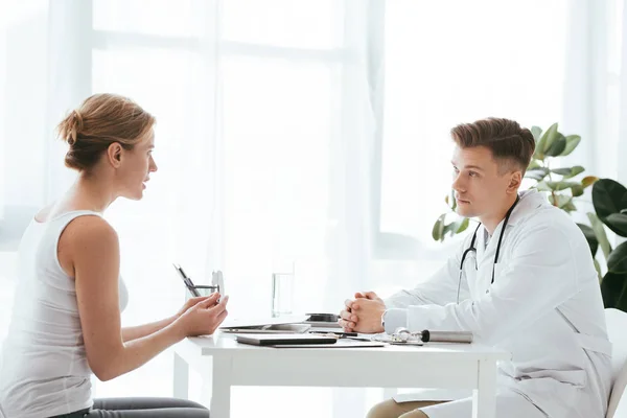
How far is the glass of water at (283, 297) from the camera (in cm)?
460.7
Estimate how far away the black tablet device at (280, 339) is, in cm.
390.6
